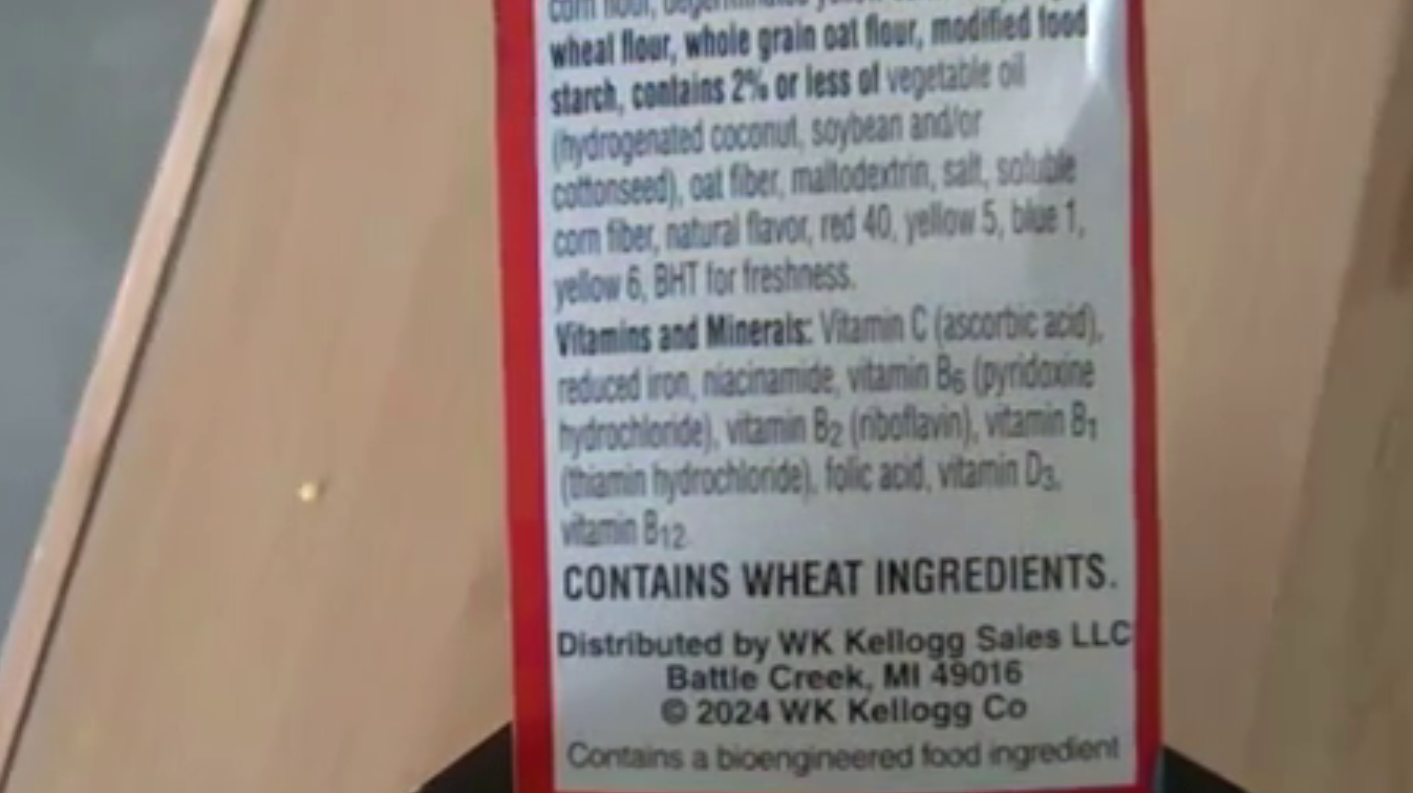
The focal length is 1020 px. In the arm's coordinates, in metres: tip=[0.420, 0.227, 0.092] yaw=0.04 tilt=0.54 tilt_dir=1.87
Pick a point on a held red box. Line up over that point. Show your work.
Held red box: pixel (832, 501)
Where the gripper would land: (815, 718)
Gap right in the image ~ 0.006 m
Gap up in the image ~ 0.014 m
Image right, in the arm's axes = (cos(yaw), sin(yaw)) = (cos(0.04), sin(0.04)) = (0.999, 0.040)
Image up, in the arm's axes = (-sin(yaw), cos(yaw)) = (-0.040, 0.999)
Move = gap right * image right + gap up * image up = 0.006 * (0.999, 0.040) + 0.014 * (-0.040, 0.999) = (0.005, 0.014) m
Goal = tip + move = (0.420, 0.227) + (0.005, 0.014) = (0.425, 0.241) m
Distance to move = sqrt(0.005**2 + 0.014**2) = 0.015 m
Lined up already (within 0.02 m)? 0.015 < 0.02, so yes
